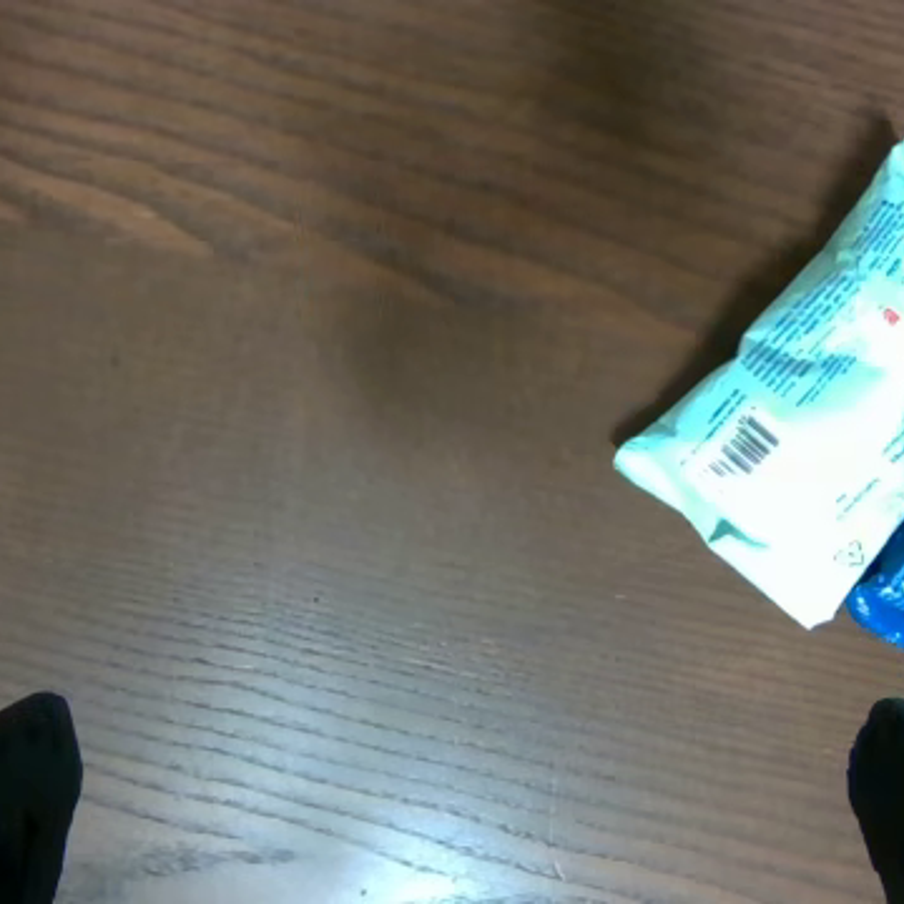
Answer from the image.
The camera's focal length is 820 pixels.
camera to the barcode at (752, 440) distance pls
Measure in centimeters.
24.0 cm
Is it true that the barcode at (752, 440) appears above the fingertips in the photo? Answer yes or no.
yes
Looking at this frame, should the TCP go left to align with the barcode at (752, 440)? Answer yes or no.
no
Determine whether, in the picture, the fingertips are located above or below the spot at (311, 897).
above
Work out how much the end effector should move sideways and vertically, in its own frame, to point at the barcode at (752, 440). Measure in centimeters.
right: 8.6 cm and down: 3.0 cm
